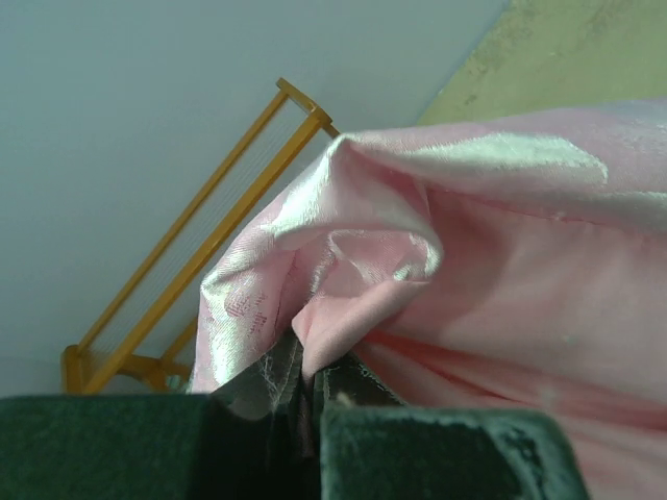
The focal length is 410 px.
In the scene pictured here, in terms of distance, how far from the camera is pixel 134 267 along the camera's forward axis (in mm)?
594

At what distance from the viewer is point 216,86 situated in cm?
53.1

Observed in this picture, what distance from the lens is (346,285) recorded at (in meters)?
0.112

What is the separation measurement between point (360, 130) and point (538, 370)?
2.017 feet

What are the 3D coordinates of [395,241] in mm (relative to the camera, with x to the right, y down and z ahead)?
(14, -3, 103)

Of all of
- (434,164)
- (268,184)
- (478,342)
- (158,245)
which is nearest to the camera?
(434,164)

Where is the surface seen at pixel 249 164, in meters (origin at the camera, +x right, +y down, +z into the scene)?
(-0.116, -0.117, 0.528)

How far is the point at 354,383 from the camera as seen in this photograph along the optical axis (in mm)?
83

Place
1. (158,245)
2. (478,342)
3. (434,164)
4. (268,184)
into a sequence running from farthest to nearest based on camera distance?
(158,245) > (268,184) > (478,342) > (434,164)

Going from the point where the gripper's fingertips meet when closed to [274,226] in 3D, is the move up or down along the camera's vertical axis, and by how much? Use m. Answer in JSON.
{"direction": "up", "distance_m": 0.032}

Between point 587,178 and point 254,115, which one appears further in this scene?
point 254,115

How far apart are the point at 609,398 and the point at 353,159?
12.0 centimetres

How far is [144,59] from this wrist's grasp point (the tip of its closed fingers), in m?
0.464

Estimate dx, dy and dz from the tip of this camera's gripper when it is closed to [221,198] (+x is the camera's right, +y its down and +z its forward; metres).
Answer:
(-0.149, -0.099, 0.394)

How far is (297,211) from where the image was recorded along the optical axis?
0.098 metres

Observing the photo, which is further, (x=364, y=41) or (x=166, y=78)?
(x=364, y=41)

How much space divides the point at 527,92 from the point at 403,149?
0.655 meters

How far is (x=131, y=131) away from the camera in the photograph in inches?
19.78

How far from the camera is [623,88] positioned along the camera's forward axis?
21.98 inches

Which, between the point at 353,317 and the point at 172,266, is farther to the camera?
the point at 172,266

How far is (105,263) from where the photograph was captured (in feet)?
1.862

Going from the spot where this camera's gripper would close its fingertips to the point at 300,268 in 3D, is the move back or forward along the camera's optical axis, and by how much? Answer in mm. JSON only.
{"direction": "back", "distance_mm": 35}

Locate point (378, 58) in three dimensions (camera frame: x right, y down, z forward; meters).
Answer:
(0.064, -0.310, 0.642)

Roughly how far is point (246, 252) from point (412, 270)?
42 mm

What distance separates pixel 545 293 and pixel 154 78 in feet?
1.672

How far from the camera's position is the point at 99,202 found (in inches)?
20.60

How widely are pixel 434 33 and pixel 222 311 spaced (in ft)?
2.328
